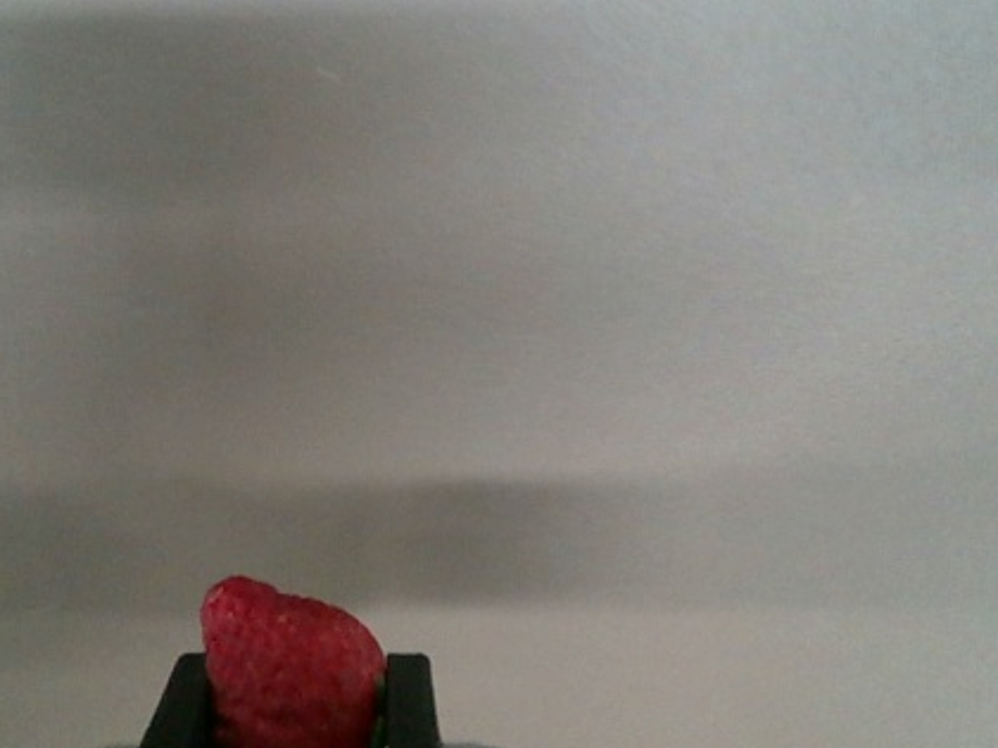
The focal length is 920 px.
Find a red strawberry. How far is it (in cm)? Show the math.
Location: (293, 663)
Opposite edges: (215, 701), (383, 681)
Size in the image = sqrt((383 - 215)^2 + (701 - 681)^2) = 169 px
Physical size ≈ 2.5 cm
Distance from the camera = focal length * physical size / size in the image = 920 * 2.5 / 169 = 13.6 cm
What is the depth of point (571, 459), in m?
0.193
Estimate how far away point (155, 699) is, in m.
0.223
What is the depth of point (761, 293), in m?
0.178
